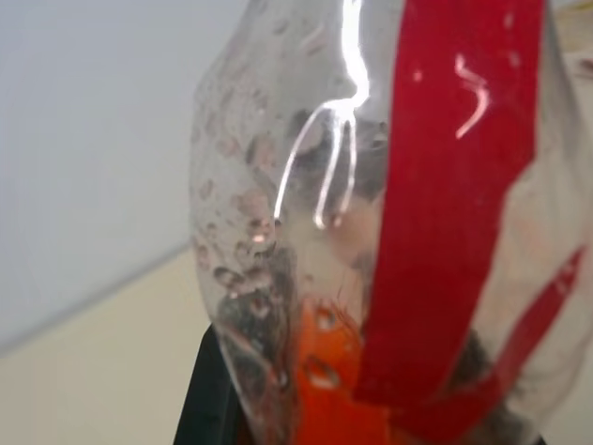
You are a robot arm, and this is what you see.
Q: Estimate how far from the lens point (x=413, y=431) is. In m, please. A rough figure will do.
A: About 0.06 metres.
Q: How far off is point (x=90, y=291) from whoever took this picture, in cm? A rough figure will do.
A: About 48 centimetres.
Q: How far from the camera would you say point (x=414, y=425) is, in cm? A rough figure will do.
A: About 6 centimetres.
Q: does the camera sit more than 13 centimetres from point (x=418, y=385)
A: No.
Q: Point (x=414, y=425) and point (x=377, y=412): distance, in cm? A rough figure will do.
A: About 3 centimetres.
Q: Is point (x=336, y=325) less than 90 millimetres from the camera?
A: Yes.
